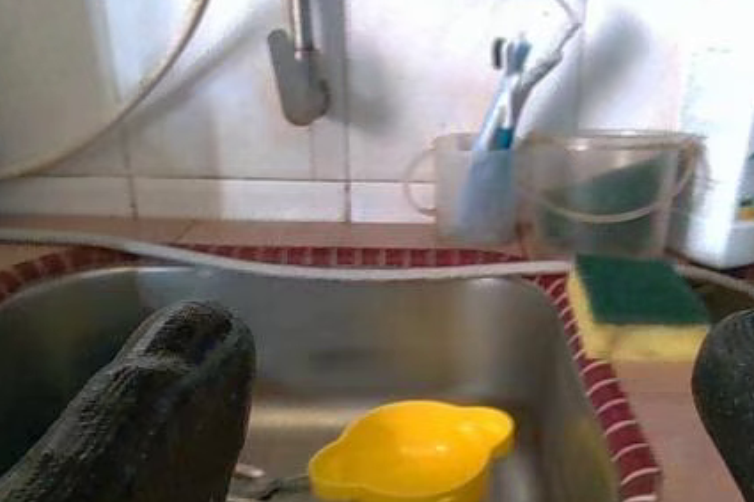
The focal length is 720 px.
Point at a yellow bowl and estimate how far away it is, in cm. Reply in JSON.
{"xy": [407, 462], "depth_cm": 50.3}
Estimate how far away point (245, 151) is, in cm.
60.4
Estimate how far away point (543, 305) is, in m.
0.512
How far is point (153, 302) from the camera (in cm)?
56.0
